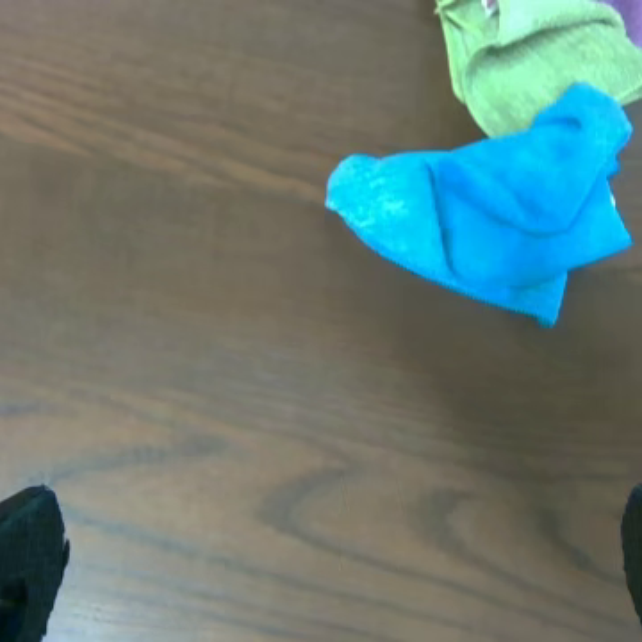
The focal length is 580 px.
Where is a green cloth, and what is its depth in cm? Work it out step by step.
Position in the image: (546, 45)
Edge pixels: (452, 71), (627, 39)
Apparent size = sqrt((627 - 452)**2 + (71 - 39)**2) = 178 px
Physical size ~ 13.4 cm
Depth = focal length * physical size / apparent size = 580 * 13.4 / 178 = 43.7 cm
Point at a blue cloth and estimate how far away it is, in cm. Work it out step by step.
Position in the image: (491, 214)
Edge pixels: (472, 144), (526, 312)
Apparent size = sqrt((526 - 472)**2 + (312 - 144)**2) = 176 px
Physical size ~ 13.3 cm
Depth = focal length * physical size / apparent size = 580 * 13.3 / 176 = 43.8 cm
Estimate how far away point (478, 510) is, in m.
0.361
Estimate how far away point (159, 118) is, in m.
0.432
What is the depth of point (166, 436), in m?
0.350
